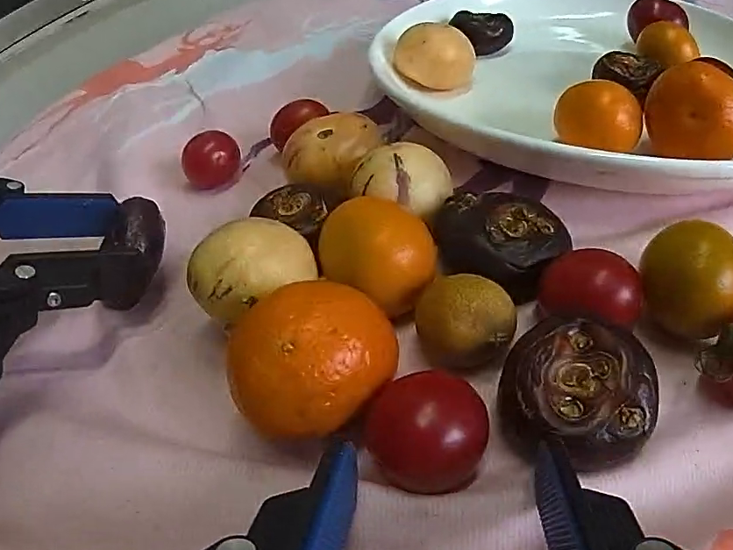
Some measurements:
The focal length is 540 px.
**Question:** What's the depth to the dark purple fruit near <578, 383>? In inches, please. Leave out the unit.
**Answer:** 5.1

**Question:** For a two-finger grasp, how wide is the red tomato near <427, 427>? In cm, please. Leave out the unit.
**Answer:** 2.9

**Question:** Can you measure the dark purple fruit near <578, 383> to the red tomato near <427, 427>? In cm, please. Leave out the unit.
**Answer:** 3.9

